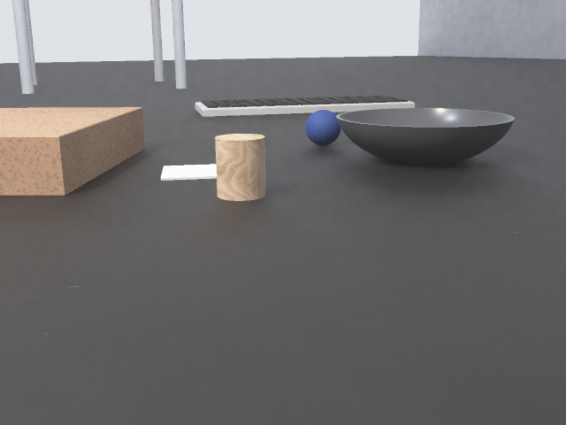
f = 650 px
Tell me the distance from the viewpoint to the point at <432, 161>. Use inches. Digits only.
23.3
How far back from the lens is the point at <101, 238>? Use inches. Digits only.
15.2
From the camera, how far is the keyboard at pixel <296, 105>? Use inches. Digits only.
41.3
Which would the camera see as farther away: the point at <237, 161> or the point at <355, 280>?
point at <237, 161>
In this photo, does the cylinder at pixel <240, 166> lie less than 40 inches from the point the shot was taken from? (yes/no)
Yes.
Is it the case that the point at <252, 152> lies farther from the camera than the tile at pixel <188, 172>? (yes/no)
No.
